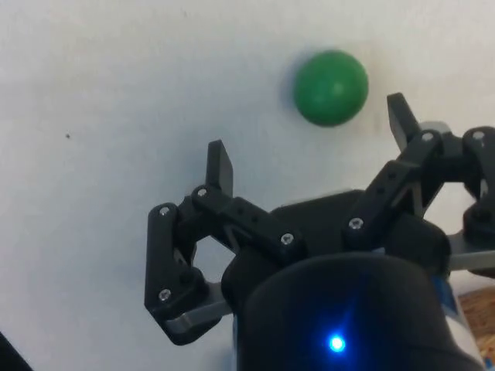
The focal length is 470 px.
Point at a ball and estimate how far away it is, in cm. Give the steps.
Location: (330, 86)
Endpoints: (330, 50), (330, 126)
Apparent size = 126 - 50 = 76 px
True size ≈ 4.3 cm
Distance from the camera = focal length · true size / apparent size = 470 · 4.3 / 76 = 26.6 cm
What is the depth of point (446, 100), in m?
0.30
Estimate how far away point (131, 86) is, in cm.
31.1
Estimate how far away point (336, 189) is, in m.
0.35
